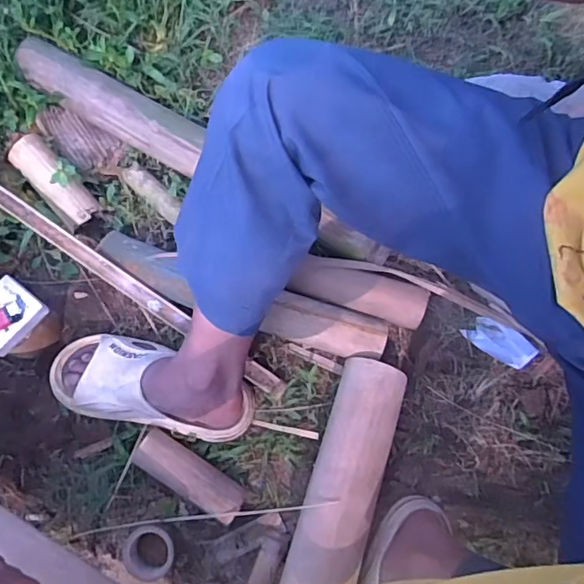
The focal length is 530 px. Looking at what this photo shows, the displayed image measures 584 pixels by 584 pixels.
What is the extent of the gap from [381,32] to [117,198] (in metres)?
0.49

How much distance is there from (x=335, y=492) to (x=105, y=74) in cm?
65.6

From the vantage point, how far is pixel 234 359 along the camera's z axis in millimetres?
637

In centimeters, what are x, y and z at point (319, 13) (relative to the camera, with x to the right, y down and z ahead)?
(4.5, -45.2, 86.0)

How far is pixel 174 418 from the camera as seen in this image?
0.69 m

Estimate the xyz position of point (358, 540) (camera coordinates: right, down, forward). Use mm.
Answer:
(79, 296, 633)

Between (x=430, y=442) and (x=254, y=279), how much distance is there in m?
0.37

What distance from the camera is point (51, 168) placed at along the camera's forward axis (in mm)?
738

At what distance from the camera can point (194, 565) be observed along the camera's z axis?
698 millimetres

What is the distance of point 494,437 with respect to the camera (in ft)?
2.43

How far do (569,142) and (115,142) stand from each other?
617mm

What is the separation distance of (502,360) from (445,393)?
0.316ft

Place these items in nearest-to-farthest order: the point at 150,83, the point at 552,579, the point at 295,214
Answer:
the point at 552,579
the point at 295,214
the point at 150,83

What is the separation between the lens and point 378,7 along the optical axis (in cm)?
85.2

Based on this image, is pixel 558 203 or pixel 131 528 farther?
pixel 131 528

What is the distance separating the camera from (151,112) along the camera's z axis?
0.75 meters

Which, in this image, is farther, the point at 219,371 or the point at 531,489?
the point at 531,489

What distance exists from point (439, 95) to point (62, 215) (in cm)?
54.3

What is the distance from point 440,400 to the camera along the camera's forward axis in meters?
0.76

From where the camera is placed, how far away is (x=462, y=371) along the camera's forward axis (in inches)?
30.41

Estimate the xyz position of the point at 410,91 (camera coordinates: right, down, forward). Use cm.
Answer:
(10.4, -17.6, 46.5)

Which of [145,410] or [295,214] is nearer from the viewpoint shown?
[295,214]

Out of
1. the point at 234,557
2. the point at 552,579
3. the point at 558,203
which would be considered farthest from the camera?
the point at 234,557
